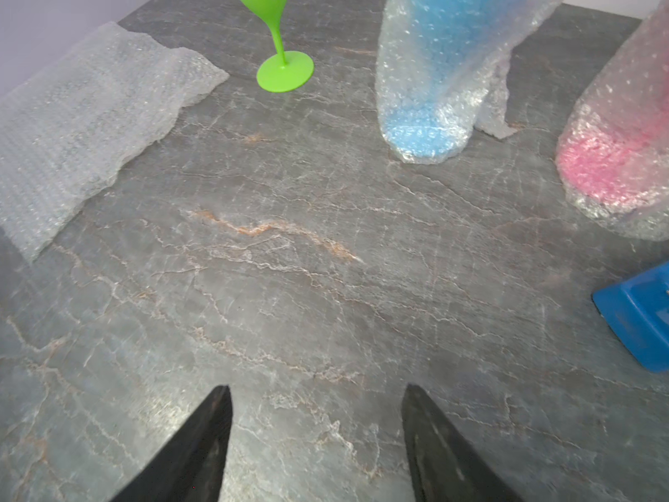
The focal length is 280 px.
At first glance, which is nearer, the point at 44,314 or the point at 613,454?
the point at 613,454

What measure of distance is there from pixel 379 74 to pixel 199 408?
25.8cm

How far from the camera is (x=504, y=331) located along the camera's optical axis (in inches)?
8.31

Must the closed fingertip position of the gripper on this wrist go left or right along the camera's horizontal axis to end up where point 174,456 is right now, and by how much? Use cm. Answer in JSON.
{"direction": "left", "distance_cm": 3.3}

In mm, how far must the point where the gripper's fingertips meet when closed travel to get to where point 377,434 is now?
119

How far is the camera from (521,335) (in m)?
0.209

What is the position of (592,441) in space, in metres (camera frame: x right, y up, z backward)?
(0.153, -0.106, -0.183)

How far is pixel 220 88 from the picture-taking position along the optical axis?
1.172 ft

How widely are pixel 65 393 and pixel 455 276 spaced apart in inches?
12.71

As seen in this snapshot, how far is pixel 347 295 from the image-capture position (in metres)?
0.230

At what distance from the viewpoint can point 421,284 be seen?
0.229m

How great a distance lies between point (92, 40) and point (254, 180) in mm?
454

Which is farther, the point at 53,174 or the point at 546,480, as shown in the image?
the point at 53,174

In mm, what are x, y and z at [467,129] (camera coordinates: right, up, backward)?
(118, 101, -259)

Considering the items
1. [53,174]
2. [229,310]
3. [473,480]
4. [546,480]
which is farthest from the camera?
[53,174]

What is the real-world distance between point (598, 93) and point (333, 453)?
0.307 meters

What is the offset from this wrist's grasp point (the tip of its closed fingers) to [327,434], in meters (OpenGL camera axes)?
(0.001, -0.066, -0.096)

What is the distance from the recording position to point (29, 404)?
210 mm

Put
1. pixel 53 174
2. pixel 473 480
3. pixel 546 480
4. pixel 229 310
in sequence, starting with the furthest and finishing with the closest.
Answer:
pixel 53 174
pixel 229 310
pixel 546 480
pixel 473 480

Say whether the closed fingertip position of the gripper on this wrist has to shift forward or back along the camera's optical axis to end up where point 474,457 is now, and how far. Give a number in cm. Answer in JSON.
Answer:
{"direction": "back", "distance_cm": 2.6}

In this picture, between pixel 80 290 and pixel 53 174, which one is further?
pixel 53 174

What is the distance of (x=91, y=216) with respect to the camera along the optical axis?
0.931 feet

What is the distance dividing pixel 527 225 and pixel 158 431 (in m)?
0.322

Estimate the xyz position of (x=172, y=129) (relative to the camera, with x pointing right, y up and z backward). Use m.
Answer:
(-0.202, 0.141, -0.333)

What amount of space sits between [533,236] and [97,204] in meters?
0.426

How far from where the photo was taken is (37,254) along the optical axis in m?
0.269

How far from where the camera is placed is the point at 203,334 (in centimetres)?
22.4
